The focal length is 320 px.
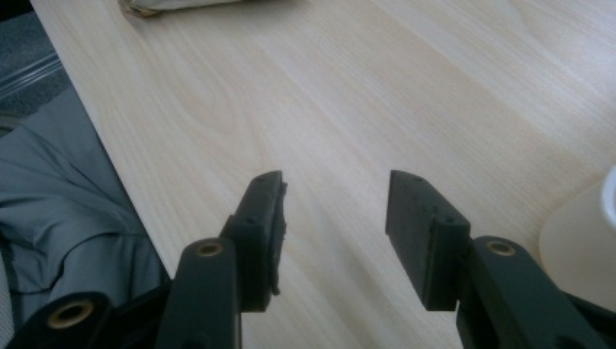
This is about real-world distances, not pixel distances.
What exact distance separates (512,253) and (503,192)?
99 mm

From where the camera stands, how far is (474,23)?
19.8 cm

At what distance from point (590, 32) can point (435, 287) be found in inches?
8.33

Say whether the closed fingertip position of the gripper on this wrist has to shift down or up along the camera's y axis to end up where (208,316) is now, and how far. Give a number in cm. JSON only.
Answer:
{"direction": "down", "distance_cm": 1.6}

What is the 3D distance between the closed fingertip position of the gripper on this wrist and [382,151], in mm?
63

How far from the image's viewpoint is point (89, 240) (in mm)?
185

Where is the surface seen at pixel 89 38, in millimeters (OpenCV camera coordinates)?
(-152, -95, 219)

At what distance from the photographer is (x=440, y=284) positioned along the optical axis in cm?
7.4

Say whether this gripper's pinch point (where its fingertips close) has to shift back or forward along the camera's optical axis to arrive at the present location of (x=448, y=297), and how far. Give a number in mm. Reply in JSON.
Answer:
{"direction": "back", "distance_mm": 38}

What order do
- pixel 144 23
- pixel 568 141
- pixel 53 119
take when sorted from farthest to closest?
pixel 53 119, pixel 144 23, pixel 568 141

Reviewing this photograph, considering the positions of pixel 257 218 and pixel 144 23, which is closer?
pixel 257 218

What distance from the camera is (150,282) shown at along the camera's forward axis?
0.647 feet

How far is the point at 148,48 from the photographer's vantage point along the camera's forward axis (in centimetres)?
21.0

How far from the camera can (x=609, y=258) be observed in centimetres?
9.2

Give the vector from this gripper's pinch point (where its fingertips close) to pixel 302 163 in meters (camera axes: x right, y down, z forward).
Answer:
(-0.011, -0.012, 0.052)

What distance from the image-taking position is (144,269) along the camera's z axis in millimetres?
197

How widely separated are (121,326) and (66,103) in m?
0.269

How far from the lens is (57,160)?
0.764 ft

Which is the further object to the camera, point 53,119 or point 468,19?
point 53,119

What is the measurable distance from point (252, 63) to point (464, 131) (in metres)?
0.130

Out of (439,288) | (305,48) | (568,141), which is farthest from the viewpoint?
(305,48)

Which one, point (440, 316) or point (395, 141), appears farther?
point (395, 141)

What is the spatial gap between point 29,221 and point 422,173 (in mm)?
231

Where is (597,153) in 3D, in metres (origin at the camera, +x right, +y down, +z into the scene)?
(0.143, -0.010, 0.155)

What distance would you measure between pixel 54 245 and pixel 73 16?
16.5 cm

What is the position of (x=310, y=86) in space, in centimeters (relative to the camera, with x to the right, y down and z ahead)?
(0.2, -5.2, 18.6)

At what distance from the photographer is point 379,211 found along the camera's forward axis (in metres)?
0.151
